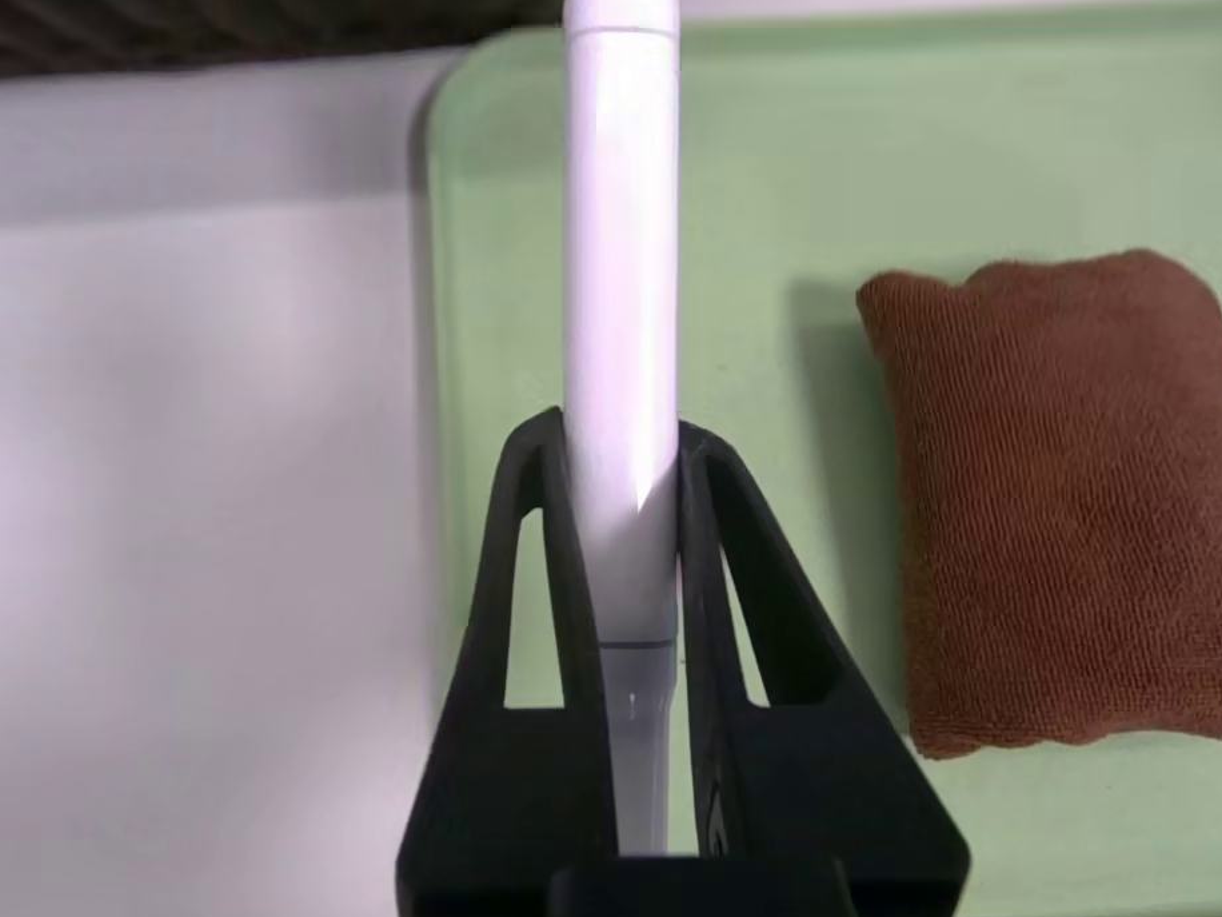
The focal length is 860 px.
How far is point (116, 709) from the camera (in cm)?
22.9
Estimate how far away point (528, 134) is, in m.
0.260
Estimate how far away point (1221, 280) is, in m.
0.252
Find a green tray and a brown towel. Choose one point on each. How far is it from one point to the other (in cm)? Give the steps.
Green tray: pixel (935, 143), depth ≈ 26.0 cm
Brown towel: pixel (1114, 597), depth ≈ 18.3 cm
Gap across the image ≈ 12.7 cm
Depth gap = 26.0 - 18.3 = 7.7 cm
Distance = √(gap across the image² + depth gap²) = √(12.7² + 7.7²) = 14.9 cm
